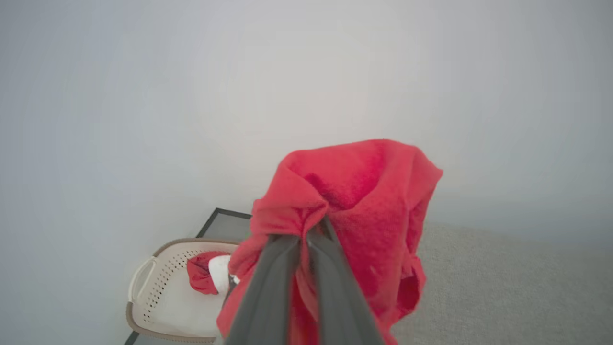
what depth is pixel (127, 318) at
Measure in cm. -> 52.4 centimeters from the camera.
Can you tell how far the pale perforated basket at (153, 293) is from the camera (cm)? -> Its depth is about 61.4 centimeters.
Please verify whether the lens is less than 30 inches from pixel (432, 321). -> yep
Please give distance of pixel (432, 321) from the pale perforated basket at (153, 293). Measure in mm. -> It comes to 665 millimeters.
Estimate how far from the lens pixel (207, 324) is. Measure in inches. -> It's 21.7 inches away.
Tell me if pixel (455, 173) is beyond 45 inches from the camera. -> nope
